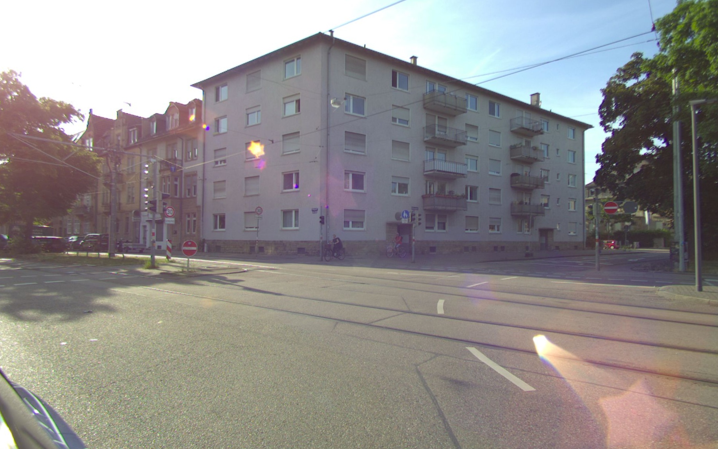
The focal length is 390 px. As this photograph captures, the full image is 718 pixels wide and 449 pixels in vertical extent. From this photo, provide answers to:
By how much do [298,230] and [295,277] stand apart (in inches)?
618

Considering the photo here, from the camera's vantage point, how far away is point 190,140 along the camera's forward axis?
126ft

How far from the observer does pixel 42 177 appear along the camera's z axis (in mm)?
27293

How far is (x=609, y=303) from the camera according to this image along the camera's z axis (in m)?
8.36

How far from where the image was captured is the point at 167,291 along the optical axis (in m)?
10.1

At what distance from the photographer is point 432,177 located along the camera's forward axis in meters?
34.4

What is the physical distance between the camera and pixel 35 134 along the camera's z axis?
27436 millimetres

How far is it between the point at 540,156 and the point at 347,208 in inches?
964

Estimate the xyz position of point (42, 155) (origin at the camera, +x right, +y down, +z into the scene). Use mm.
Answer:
(-20746, -4401, 25458)

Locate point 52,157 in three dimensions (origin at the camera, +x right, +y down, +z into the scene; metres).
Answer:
(-20.49, -4.38, 25.99)

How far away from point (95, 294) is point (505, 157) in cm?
3868

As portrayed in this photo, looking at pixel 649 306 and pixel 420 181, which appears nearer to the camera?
pixel 649 306

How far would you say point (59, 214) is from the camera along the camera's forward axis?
28281mm

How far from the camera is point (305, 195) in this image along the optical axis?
28.9m

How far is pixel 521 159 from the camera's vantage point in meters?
40.9

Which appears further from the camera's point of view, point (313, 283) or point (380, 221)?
point (380, 221)

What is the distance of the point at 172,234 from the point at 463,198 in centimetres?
2908

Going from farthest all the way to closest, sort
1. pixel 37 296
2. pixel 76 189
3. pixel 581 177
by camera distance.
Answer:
pixel 581 177
pixel 76 189
pixel 37 296

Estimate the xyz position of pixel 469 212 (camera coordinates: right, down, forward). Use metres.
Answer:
(10.50, -1.14, 37.00)

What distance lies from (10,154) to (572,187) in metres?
53.5

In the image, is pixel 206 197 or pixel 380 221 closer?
pixel 380 221

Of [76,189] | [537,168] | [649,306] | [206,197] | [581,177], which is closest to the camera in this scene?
[649,306]

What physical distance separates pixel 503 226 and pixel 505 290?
3135 cm
